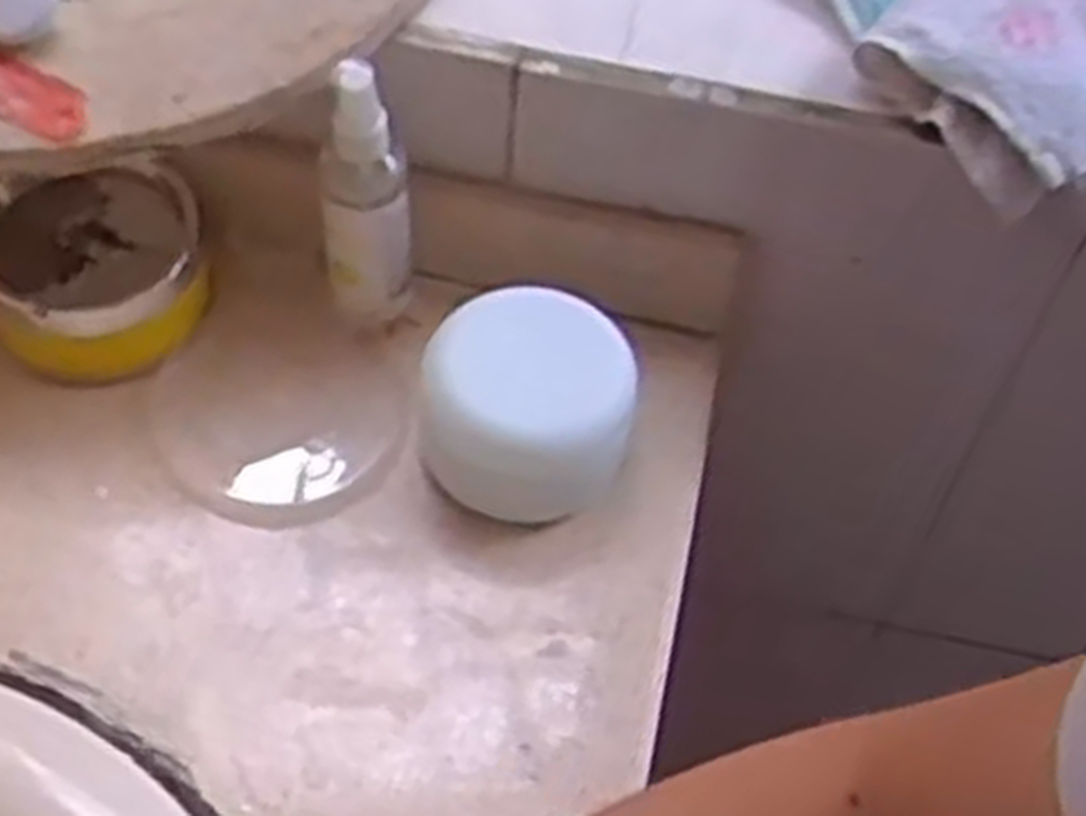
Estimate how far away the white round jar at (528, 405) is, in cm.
63.7
